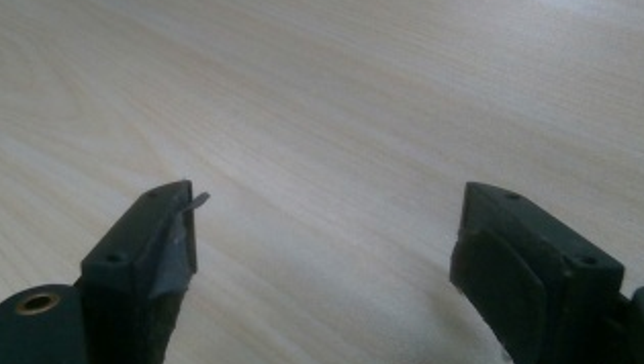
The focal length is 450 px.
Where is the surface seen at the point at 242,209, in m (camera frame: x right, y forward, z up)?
(-0.025, 0.139, -0.009)

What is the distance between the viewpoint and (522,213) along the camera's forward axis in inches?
3.25

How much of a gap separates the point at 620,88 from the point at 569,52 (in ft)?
0.07

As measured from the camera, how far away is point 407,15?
172 mm

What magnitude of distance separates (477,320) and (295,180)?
6.5 centimetres

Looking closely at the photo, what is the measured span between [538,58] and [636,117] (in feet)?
0.11

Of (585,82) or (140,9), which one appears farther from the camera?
(140,9)

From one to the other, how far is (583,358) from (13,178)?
17.2 centimetres

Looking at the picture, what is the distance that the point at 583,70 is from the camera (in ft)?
0.51

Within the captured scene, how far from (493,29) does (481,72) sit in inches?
0.83

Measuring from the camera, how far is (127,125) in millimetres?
157

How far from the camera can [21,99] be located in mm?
167

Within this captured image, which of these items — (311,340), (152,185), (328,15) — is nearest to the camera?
(311,340)

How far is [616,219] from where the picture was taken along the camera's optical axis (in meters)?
0.13

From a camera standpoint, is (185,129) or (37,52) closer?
(185,129)

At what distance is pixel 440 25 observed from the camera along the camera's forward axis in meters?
0.17

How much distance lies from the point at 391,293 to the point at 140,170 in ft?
0.30

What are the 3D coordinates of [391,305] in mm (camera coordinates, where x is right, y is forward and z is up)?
(19, 123, -34)

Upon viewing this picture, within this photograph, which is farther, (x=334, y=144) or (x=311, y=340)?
(x=334, y=144)

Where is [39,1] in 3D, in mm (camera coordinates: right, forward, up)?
(-130, 193, 84)

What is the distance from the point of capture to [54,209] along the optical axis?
14.3 cm

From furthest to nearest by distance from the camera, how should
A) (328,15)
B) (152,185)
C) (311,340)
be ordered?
1. (328,15)
2. (152,185)
3. (311,340)

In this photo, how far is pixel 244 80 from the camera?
16.3 centimetres
